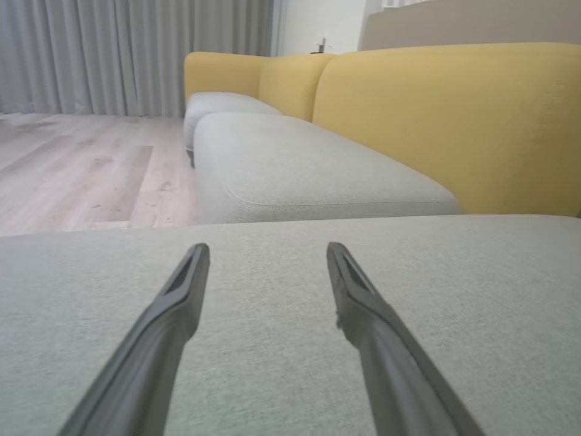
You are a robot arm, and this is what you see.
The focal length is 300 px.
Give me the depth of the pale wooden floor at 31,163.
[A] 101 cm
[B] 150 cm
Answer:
[B]
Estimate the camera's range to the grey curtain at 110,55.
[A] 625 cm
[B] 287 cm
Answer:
[B]
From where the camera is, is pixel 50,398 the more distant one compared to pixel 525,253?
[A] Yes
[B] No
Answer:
[B]
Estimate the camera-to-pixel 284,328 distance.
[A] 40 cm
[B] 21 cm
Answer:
[B]
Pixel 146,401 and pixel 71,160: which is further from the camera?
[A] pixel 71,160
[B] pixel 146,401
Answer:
[A]
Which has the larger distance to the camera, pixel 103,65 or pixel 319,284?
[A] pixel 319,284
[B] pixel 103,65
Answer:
[B]
